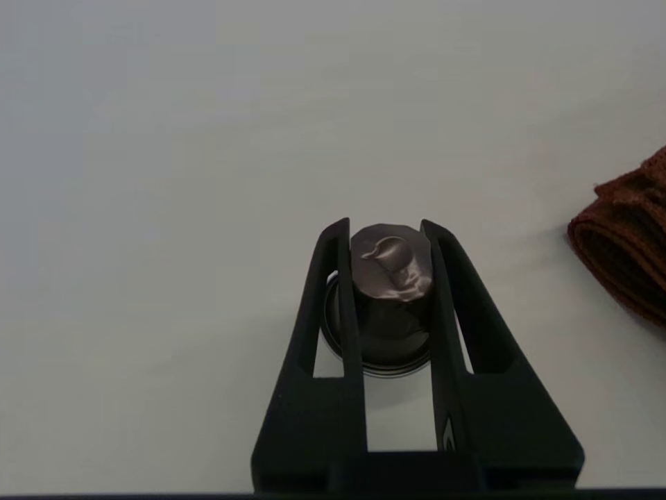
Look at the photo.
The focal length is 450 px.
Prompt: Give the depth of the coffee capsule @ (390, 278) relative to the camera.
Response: ~4.1 in

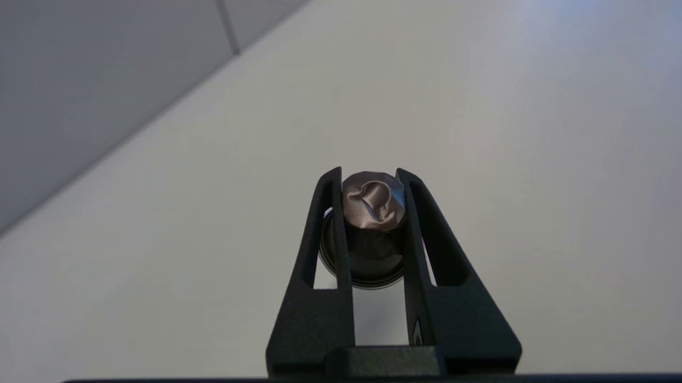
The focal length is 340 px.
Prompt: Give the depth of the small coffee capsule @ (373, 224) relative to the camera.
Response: ~4.2 in

